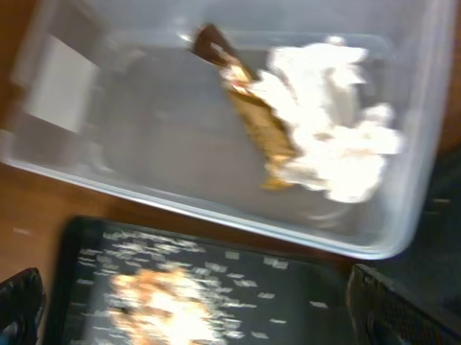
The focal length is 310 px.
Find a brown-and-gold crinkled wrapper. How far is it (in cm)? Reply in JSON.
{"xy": [211, 48], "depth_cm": 28.7}
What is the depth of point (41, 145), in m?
0.308
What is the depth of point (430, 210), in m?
0.246
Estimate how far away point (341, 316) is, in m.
0.252
